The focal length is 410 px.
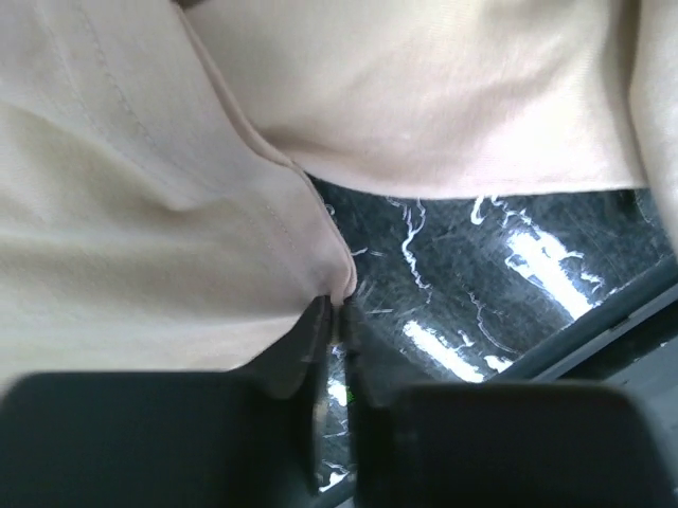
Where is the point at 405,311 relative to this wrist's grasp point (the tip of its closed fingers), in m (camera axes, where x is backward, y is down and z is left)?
(-0.009, 0.001, -0.027)

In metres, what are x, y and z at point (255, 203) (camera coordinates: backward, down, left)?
(-0.125, -0.016, 0.026)

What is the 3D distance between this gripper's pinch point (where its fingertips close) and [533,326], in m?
0.085

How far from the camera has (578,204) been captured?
0.144 meters

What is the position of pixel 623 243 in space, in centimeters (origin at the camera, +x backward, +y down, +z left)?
(-15.4, -0.5, -10.7)

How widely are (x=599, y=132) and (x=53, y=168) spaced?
15.6 cm

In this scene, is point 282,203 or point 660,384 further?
point 660,384

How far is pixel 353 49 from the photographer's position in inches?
4.36

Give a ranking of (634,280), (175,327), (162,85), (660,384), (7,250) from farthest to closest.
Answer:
(660,384)
(634,280)
(175,327)
(7,250)
(162,85)

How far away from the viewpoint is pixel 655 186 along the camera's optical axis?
126mm

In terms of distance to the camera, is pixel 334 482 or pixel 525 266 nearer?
pixel 525 266

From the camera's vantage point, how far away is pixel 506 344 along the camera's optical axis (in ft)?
0.567

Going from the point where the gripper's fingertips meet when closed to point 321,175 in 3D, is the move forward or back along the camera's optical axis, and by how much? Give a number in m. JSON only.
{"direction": "back", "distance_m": 0.026}

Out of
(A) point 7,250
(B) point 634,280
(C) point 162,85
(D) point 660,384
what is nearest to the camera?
(C) point 162,85

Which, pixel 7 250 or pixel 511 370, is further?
pixel 511 370

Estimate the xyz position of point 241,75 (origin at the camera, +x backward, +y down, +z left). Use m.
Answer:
(-0.109, -0.049, 0.027)

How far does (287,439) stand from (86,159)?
94mm

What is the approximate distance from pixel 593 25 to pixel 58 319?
0.586 feet

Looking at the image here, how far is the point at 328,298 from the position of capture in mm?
143

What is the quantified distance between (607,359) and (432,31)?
0.544ft

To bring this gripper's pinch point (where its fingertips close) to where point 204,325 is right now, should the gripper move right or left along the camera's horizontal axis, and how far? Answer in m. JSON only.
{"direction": "left", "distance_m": 0.045}

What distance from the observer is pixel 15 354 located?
0.138m

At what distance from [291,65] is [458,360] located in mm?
131

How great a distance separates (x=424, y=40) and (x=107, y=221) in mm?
102

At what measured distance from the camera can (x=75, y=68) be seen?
0.300 feet

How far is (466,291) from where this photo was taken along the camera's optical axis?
0.157 meters

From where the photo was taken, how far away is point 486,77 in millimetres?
118
